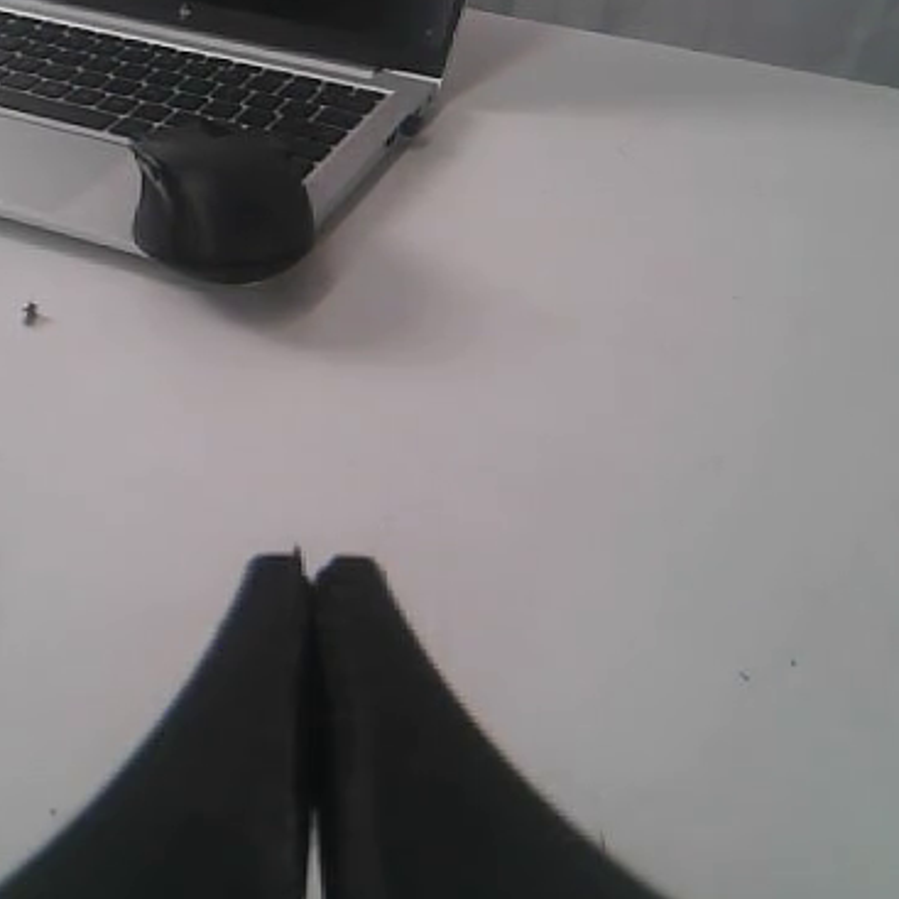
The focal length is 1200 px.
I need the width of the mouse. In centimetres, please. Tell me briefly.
Around 6.5 centimeters, I'd say.

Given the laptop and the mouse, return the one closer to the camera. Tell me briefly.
The mouse is closest.

